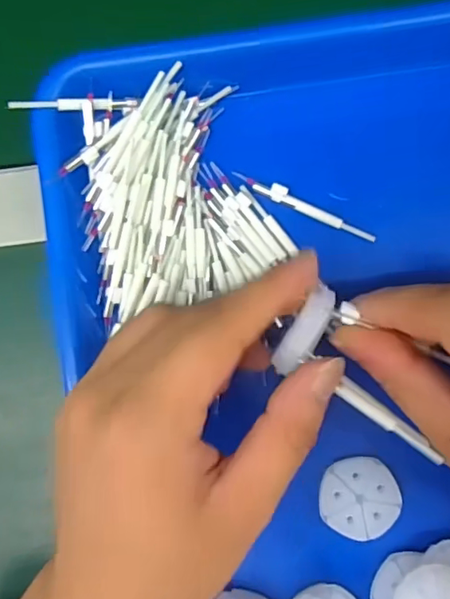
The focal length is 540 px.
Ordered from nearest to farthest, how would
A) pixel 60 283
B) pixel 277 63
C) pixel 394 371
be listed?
1. pixel 394 371
2. pixel 60 283
3. pixel 277 63

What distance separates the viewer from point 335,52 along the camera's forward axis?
0.911 feet

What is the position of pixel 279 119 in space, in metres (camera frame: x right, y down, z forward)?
(0.029, -0.094, 0.283)

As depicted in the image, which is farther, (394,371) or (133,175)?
(133,175)

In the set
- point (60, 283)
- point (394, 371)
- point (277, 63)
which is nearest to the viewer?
point (394, 371)

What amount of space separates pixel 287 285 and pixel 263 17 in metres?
0.698

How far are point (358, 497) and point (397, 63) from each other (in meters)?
0.218

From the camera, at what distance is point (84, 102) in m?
0.257

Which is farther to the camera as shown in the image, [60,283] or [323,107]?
[323,107]

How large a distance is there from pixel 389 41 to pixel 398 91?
2.4cm

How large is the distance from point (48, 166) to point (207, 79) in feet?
0.292

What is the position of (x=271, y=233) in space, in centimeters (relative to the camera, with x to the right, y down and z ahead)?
(2.3, -3.3, 27.0)

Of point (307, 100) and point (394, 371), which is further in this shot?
point (307, 100)

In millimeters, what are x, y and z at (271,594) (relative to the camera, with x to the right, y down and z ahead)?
(23, 145, 260)

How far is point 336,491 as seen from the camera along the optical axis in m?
0.258

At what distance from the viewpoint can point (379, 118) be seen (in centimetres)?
28.2

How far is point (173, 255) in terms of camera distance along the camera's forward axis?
0.265 m

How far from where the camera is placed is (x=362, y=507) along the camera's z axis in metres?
0.256

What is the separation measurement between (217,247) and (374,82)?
119mm

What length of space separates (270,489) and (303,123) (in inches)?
7.46

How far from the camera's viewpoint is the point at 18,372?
294mm

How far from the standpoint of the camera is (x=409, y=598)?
23.9 cm

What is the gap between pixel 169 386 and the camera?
0.175 metres
